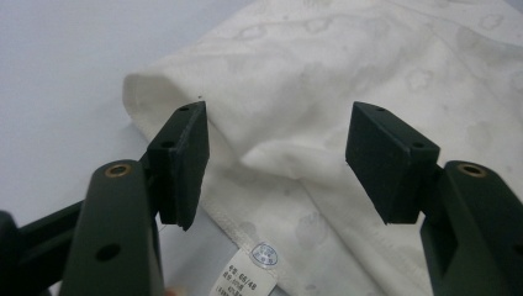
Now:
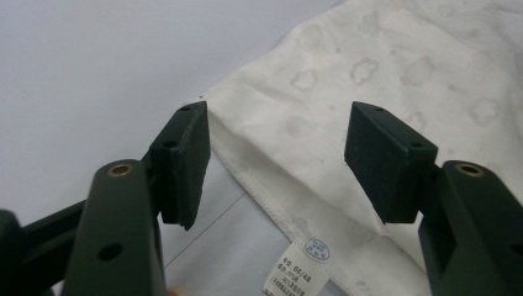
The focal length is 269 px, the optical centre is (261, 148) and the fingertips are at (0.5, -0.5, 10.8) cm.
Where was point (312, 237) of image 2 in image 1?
[260, 242]
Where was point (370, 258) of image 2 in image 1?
[321, 260]
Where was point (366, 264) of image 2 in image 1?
[317, 267]
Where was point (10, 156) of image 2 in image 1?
out of view
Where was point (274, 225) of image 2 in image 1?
[221, 231]
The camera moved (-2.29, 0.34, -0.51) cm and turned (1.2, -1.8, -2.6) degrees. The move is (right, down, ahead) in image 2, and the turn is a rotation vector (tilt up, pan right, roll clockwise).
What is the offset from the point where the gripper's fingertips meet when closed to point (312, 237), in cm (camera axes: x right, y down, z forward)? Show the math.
Match in image 1: (260, 242)
Lens distortion: small
Without the rotation = (260, 242) rotated by (-1.2, 1.8, 2.6) degrees = (264, 248)
Disparity in x = 264 - 312 = -48 px
Pixels from centre = 264 - 261 = 3 px
Depth = (focal length · move right - pixels from centre · move ahead) / disparity = (269 · (-2.29) - 3 · (-0.51)) / (-48) = (-616.01 - (-1.53)) / (-48) = -614.48 / (-48) = 12.8 cm
Right of the camera = (x - centre x) · depth / focal length = (312 - 261) · 12.8 / 269 = 2.4 cm
Down from the camera = (y - centre y) · depth / focal length = (237 - 148) · 12.8 / 269 = 4.2 cm
Offset = (right, down, depth) - fingertips = (2.4, 4.2, 12.8) - (0.5, -0.5, 10.8) = (1.9, 4.7, 2.0) cm
Would the fingertips close on that exact spot? no
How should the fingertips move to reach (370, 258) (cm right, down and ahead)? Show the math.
Match in image 1: (321, 260)
Lens distortion: small
Without the rotation = (321, 260) rotated by (-1.2, 1.8, 2.6) degrees = (325, 270)
Disparity in x = 325 - 370 = -45 px
Pixels from centre = 325 - 261 = 64 px
Depth = (focal length · move right - pixels from centre · move ahead) / disparity = (269 · (-2.29) - 64 · (-0.51)) / (-45) = (-616.01 - (-32.64)) / (-45) = -583.37 / (-45) = 13.0 cm
Right of the camera = (x - centre x) · depth / focal length = (370 - 261) · 13.0 / 269 = 5.3 cm
Down from the camera = (y - centre y) · depth / focal length = (258 - 148) · 13.0 / 269 = 5.3 cm
Offset = (right, down, depth) - fingertips = (5.3, 5.3, 13.0) - (0.5, -0.5, 10.8) = (4.8, 5.8, 2.2) cm
Would the fingertips close on that exact spot? no
